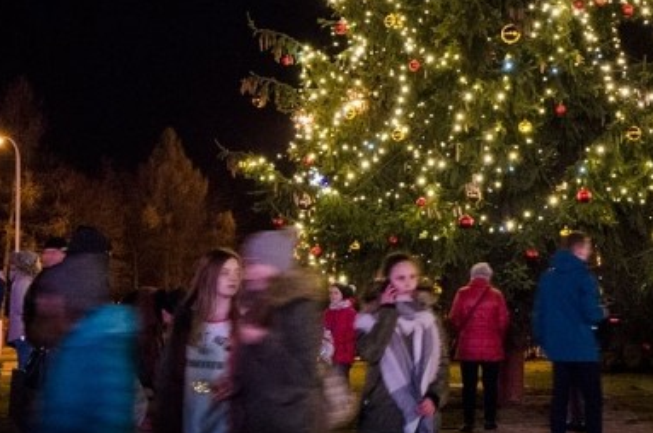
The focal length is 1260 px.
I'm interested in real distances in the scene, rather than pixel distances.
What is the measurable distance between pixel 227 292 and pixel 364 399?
0.98m

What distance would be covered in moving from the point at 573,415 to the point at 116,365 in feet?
31.9

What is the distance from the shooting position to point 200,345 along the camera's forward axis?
7290 mm

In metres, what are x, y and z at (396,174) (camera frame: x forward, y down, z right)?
(17.82, -0.58, 0.98)

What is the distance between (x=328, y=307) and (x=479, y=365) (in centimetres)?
211

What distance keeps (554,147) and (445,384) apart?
10.5 m

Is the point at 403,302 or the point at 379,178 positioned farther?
the point at 379,178

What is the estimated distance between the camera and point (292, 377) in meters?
6.30

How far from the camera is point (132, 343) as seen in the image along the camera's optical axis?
520cm

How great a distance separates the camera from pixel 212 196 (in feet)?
253

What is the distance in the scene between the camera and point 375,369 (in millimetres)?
7270

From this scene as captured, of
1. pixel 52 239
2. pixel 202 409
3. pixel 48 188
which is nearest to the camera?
pixel 202 409

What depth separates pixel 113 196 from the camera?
68485 mm

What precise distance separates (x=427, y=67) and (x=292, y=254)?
11.2 m

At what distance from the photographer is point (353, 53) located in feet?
60.3

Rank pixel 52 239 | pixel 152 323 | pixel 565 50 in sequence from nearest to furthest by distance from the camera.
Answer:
pixel 152 323
pixel 52 239
pixel 565 50

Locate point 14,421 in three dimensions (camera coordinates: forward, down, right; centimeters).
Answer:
(1281, 196, -298)

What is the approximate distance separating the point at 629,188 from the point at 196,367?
10748 millimetres

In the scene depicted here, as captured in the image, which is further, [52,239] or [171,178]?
[171,178]

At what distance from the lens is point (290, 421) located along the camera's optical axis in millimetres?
6290

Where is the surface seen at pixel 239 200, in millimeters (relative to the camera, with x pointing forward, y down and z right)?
(78614, -1019, -5280)

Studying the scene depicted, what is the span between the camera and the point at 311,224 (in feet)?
59.5
